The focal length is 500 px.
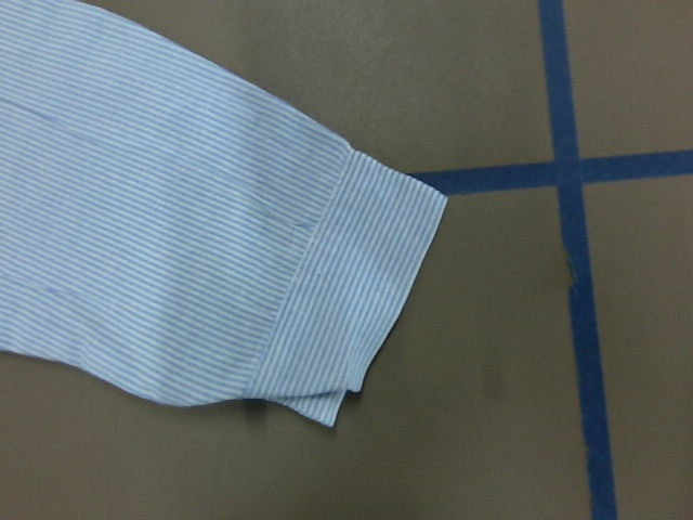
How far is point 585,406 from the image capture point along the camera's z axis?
19.1 cm

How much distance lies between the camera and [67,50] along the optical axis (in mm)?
210

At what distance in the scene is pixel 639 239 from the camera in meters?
0.195

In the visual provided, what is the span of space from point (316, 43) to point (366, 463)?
169mm

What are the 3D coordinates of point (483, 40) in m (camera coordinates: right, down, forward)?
(0.055, -0.088, 0.202)

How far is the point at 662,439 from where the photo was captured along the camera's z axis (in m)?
0.190

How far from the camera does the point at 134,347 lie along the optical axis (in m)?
0.196

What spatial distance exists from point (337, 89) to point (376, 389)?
121 millimetres

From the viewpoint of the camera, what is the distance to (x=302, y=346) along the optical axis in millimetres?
193

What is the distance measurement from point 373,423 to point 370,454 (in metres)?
0.012

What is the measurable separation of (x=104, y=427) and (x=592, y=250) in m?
0.205

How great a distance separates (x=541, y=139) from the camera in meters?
0.199

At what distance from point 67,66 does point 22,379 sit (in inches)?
5.15

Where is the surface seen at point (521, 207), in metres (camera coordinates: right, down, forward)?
(0.068, -0.020, 0.197)

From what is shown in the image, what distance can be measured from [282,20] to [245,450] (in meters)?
0.175

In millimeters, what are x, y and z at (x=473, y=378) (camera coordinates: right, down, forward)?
(49, 47, 194)

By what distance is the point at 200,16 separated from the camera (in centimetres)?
20.9

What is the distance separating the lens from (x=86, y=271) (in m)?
0.202
